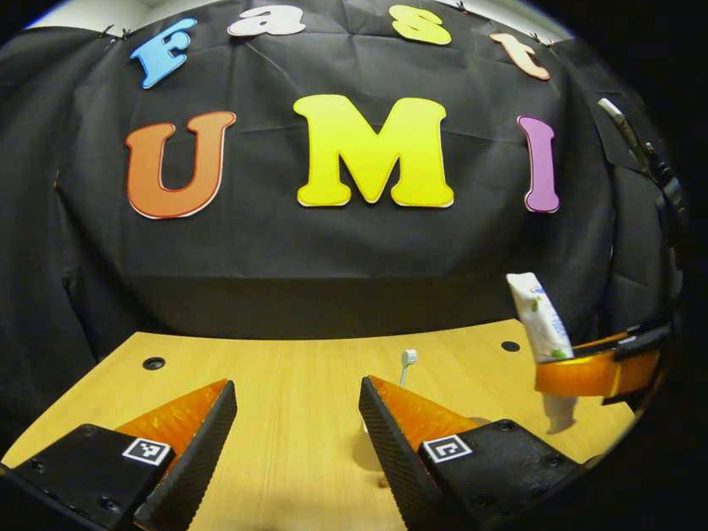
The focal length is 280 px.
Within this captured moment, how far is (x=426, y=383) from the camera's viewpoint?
1.538 feet

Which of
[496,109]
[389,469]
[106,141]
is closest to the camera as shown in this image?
[389,469]

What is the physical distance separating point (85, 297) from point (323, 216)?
0.69 m

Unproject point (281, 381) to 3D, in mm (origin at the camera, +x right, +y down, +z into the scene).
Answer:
(-130, 252, 456)

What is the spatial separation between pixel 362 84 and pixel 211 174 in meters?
0.43

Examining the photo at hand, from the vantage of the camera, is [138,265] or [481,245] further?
[481,245]

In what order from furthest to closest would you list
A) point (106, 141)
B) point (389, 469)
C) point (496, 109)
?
point (496, 109) > point (106, 141) > point (389, 469)

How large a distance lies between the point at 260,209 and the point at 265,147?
158mm

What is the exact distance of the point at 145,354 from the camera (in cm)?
45.3

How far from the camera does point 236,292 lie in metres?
0.56

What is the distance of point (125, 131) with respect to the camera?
419 mm

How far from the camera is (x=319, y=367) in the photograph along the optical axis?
0.52 metres

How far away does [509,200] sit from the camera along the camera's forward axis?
2.006 feet

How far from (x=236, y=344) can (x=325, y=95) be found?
27.32 inches

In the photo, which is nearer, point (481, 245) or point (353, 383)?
point (353, 383)

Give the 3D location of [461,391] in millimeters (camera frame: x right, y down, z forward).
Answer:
(224, 273, 449)

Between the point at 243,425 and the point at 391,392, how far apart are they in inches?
13.85

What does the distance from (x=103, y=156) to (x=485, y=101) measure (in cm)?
103.3

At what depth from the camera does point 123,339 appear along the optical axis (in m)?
0.53

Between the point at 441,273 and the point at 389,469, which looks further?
the point at 441,273

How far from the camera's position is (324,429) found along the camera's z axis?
0.35m

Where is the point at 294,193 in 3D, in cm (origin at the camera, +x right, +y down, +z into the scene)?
(-12.0, -17.3, 53.8)

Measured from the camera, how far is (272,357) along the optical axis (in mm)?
535
